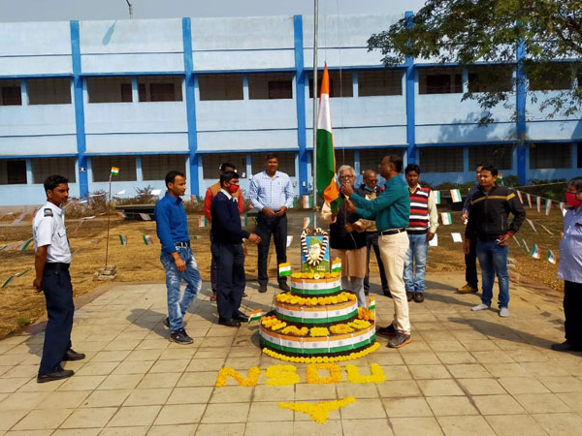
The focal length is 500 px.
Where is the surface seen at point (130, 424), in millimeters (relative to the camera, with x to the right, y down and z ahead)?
(-1159, 1498, 3629)

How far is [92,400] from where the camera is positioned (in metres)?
4.08

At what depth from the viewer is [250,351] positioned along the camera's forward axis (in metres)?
5.11

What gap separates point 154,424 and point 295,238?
35.6 feet

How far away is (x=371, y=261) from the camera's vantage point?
10.2 meters

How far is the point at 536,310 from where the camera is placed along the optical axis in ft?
20.4

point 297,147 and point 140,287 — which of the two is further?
point 297,147

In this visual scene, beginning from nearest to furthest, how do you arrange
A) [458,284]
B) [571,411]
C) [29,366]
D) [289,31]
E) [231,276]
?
1. [571,411]
2. [29,366]
3. [231,276]
4. [458,284]
5. [289,31]

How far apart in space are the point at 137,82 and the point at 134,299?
1883cm

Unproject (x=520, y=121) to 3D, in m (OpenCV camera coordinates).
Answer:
(10.92, -4.59, 23.24)

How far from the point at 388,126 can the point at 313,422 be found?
70.3 feet

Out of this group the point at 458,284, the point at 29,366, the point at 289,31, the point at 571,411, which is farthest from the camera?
the point at 289,31

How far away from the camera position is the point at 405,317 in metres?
5.05

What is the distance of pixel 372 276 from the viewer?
8776 millimetres

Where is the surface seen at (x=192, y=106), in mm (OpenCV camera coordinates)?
(-4690, -5351, 23859)

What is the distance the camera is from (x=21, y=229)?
18.9 metres

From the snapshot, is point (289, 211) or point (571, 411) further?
point (289, 211)

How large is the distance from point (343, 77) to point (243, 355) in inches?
806

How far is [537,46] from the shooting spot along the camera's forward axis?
1144 centimetres

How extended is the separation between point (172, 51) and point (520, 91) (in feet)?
53.3

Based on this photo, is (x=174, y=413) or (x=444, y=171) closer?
(x=174, y=413)

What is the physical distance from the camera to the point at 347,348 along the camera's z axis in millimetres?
4738

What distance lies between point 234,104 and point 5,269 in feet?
49.6
